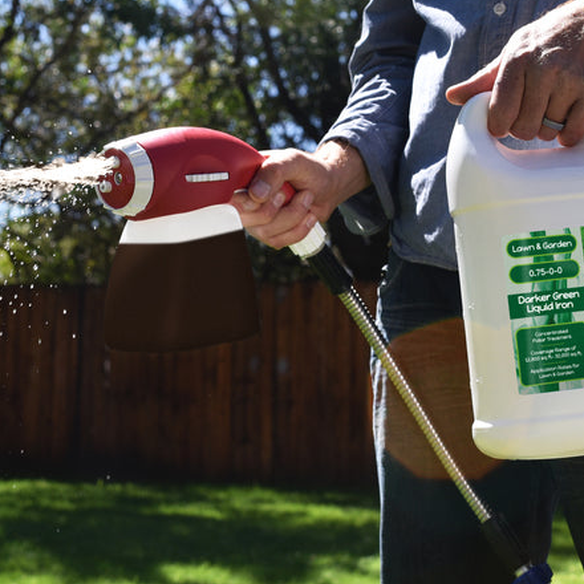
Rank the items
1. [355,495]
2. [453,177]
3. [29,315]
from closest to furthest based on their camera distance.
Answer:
[453,177] < [29,315] < [355,495]

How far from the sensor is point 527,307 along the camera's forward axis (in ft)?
4.54

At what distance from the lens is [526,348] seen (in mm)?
1384

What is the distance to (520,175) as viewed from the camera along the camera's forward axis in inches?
55.6

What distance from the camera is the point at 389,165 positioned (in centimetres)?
189

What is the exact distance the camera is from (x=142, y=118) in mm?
11456

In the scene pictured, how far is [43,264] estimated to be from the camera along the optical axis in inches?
94.3

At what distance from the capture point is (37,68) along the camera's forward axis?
10.6 metres

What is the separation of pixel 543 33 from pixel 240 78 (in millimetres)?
10598

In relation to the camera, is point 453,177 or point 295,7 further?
point 295,7

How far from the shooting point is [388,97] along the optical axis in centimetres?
196

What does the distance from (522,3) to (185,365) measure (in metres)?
9.62

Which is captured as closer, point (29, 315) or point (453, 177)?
point (453, 177)

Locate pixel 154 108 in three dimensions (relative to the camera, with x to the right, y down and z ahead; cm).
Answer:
(-148, -198, 1198)

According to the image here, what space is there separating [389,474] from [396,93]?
67 cm

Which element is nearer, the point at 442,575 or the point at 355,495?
the point at 442,575

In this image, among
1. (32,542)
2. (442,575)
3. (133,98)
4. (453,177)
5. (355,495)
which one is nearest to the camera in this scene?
(453,177)

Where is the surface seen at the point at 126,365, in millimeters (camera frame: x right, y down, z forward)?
(-1620, 720, 11057)

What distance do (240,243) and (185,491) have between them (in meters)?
8.46

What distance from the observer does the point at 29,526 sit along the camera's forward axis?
7330 mm

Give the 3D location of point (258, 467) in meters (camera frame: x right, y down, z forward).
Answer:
(-0.33, 1.72, 11.04)

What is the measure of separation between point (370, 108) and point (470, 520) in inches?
28.4

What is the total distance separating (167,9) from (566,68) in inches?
408
